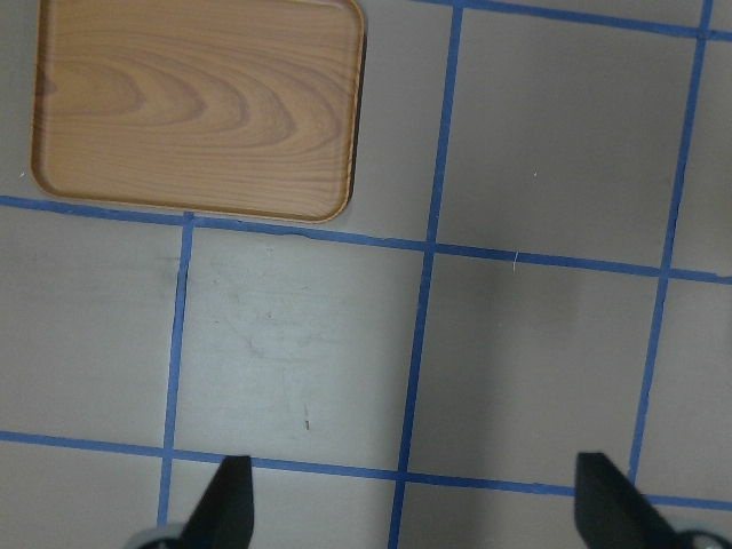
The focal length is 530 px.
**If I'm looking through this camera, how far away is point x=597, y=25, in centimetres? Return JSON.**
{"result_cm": 51.5}

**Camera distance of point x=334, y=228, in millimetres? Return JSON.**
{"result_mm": 525}

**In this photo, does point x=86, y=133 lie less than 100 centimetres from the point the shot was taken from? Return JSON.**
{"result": true}

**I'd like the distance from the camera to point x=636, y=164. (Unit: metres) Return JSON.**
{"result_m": 0.527}

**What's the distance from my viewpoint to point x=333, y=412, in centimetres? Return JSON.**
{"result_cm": 54.0}

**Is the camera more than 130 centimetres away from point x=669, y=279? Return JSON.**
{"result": false}

